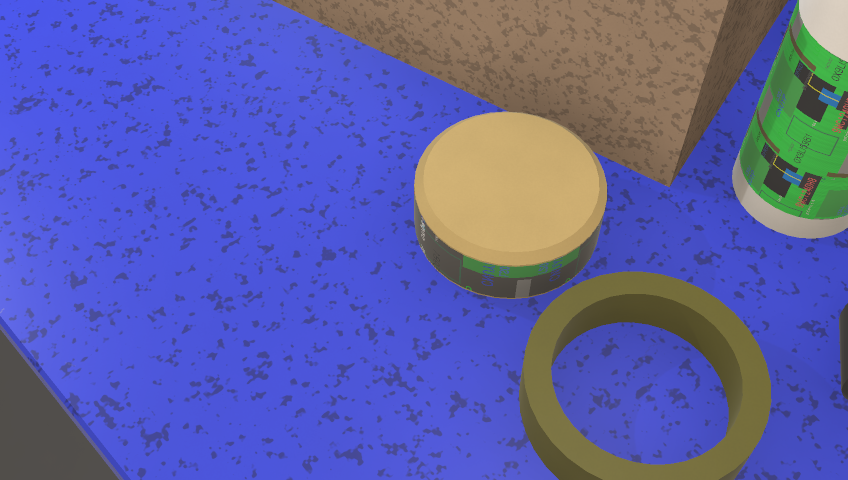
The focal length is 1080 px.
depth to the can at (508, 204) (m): 0.463
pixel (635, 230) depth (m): 0.498
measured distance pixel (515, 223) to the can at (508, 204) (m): 0.010
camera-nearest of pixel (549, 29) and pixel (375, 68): pixel (549, 29)
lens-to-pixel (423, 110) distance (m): 0.539
